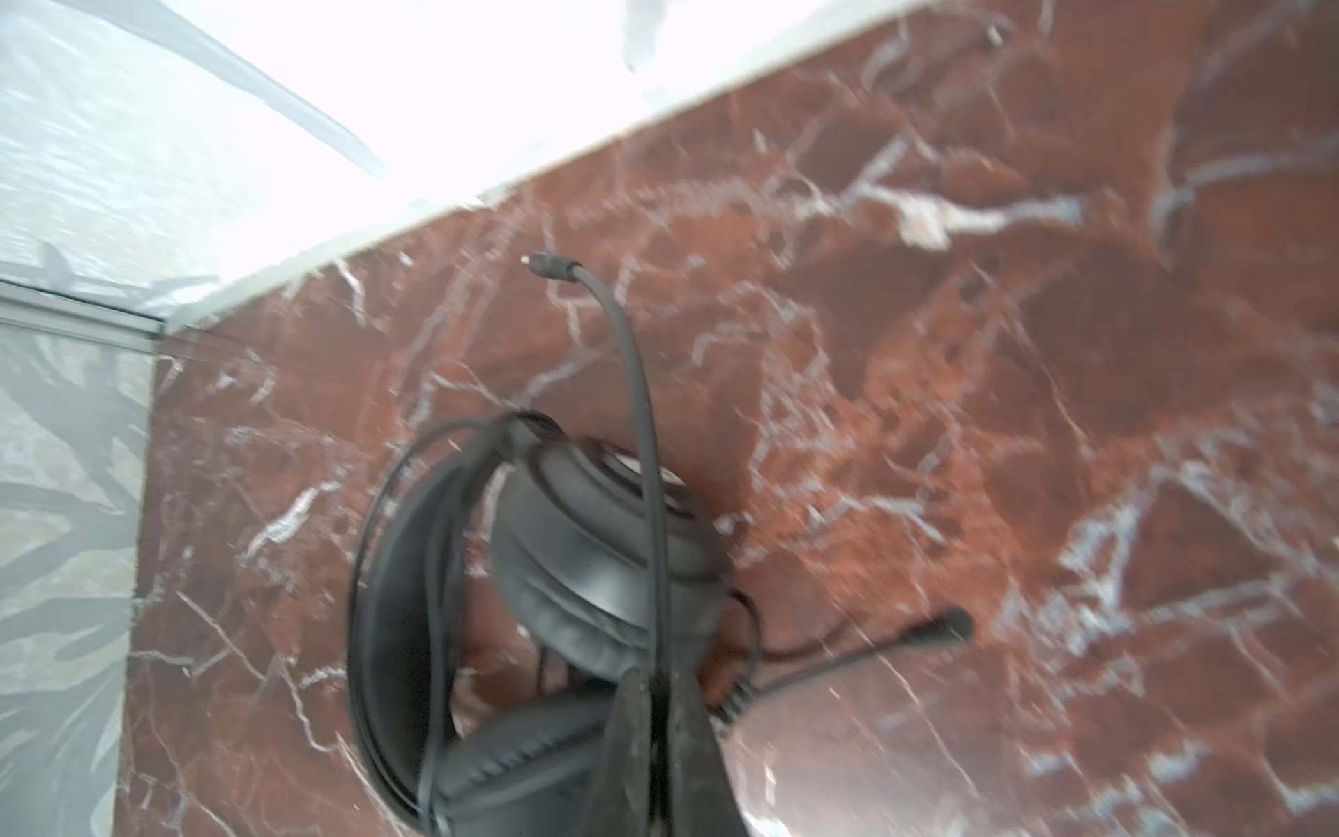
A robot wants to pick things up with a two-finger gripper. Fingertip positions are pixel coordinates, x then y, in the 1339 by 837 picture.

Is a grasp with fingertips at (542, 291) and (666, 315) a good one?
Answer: Yes

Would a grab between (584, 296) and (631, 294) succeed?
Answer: No

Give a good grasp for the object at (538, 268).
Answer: [[593, 319], [622, 271]]

